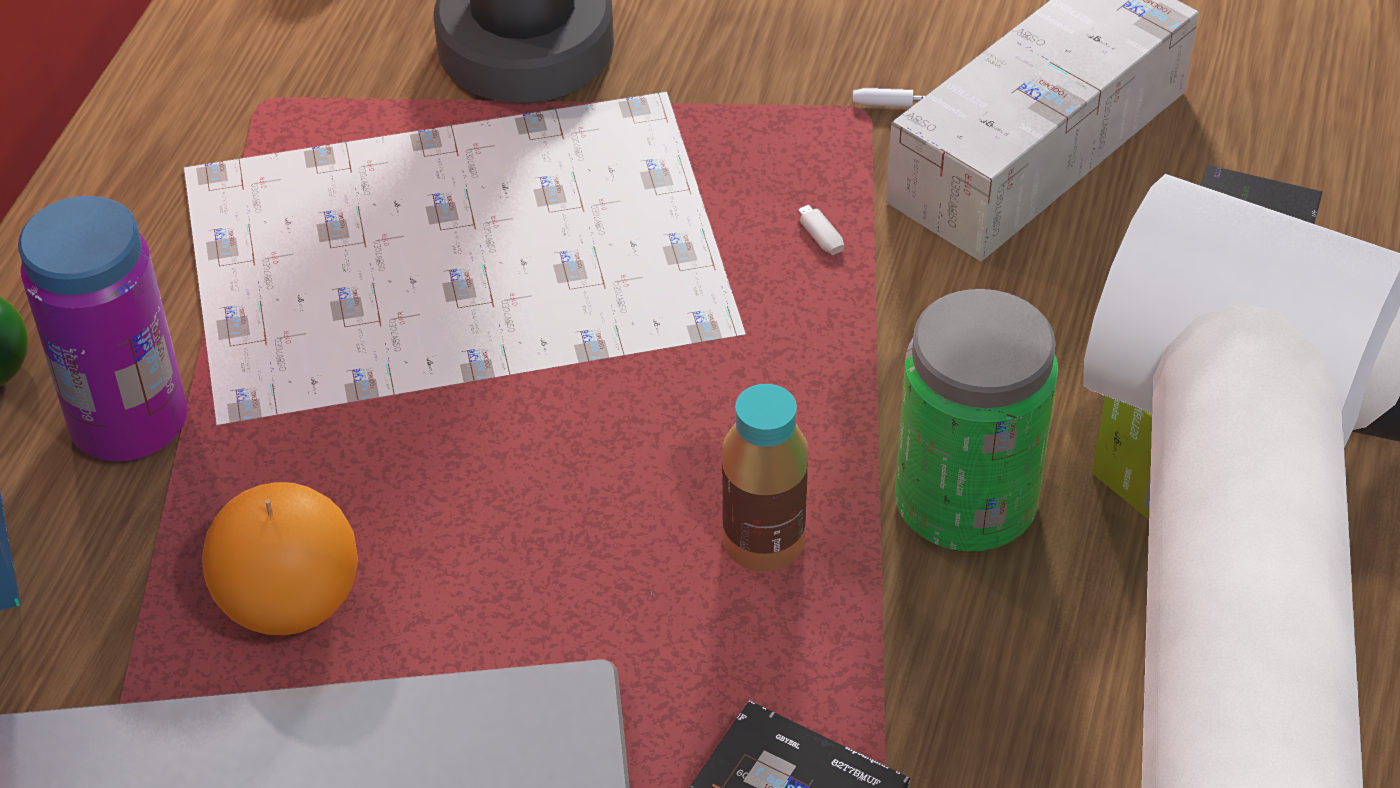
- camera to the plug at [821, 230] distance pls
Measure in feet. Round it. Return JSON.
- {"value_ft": 5}
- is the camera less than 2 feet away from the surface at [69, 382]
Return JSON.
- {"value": false}
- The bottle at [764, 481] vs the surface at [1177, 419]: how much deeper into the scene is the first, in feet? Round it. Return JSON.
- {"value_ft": 1}
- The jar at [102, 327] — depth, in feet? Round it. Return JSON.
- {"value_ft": 4}
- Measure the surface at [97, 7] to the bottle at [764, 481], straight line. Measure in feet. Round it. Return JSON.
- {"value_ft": 3}
